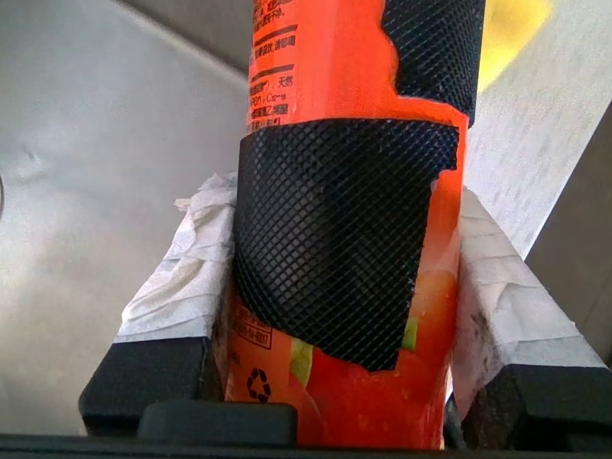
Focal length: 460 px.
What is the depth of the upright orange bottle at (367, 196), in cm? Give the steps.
Real size ≈ 5.1 cm
Edges: (238, 185), (460, 204)
Size in the image = sqrt((460 - 238)^2 + (204 - 185)^2) = 223 px
Depth = focal length * real size / size in the image = 460 * 5.1 / 223 = 10.5 cm
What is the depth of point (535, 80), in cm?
25.7
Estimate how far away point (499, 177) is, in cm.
25.4
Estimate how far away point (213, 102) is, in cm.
45.0
